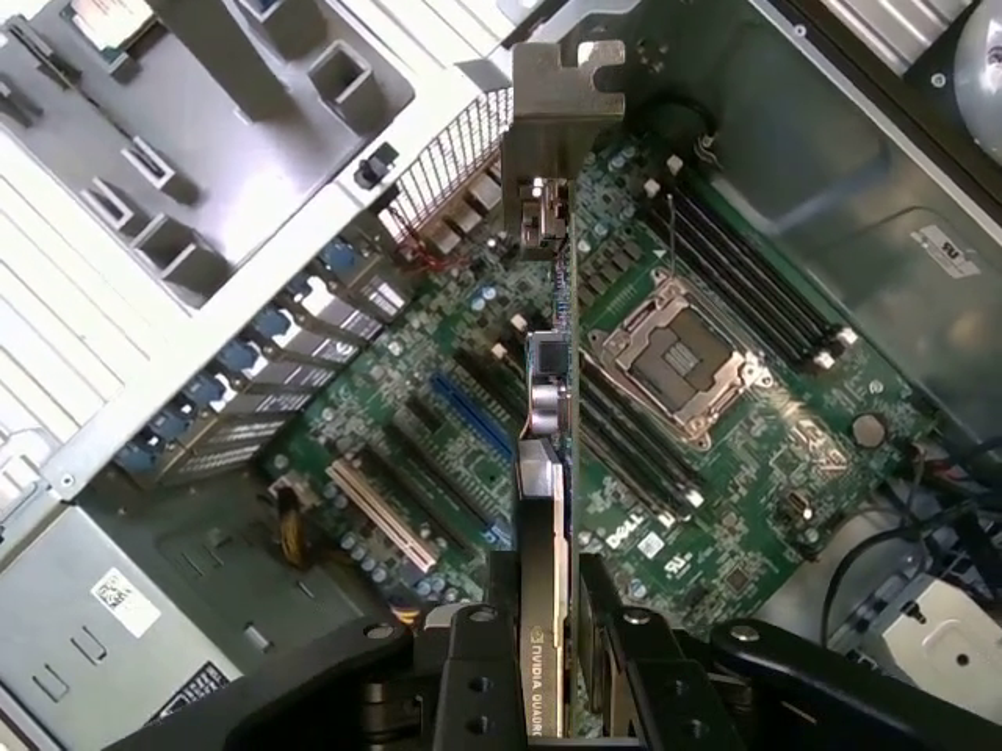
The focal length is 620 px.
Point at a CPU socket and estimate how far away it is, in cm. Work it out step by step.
Position in the image: (669, 355)
Endpoints: (630, 313), (726, 409)
Size in pixels = sqrt((726 - 630)^2 + (409 - 313)^2) = 136 px
Real size ≈ 8.3 cm
Depth = focal length * real size / size in pixels = 620 * 8.3 / 136 = 37.8 cm
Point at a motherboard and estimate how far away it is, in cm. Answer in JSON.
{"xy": [746, 421], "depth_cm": 38.0}
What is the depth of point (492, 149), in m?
0.34
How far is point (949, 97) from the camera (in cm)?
40.5
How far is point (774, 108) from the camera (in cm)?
29.1
